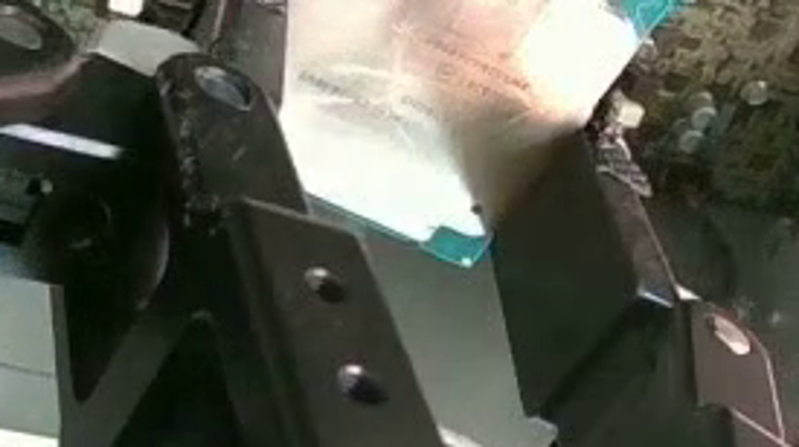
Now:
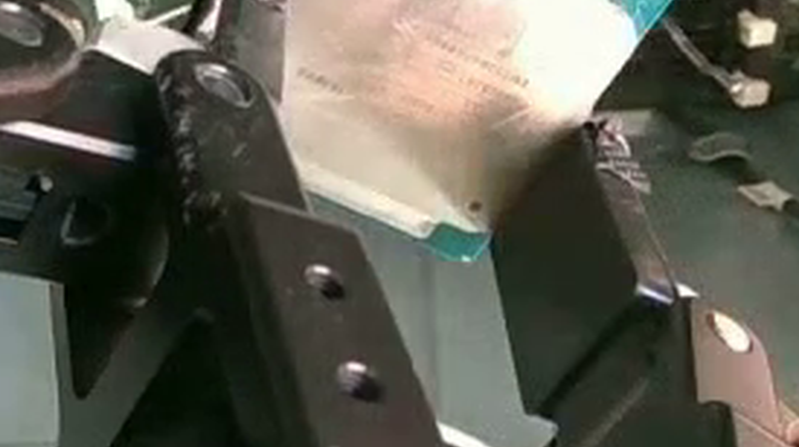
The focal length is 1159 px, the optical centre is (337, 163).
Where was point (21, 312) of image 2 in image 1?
out of view
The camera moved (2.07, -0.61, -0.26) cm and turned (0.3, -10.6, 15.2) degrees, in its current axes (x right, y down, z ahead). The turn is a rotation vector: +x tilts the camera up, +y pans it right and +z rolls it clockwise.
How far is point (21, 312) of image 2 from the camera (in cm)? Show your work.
Match in image 1: out of view, so can't triangulate
Estimated depth ≈ 30.4 cm
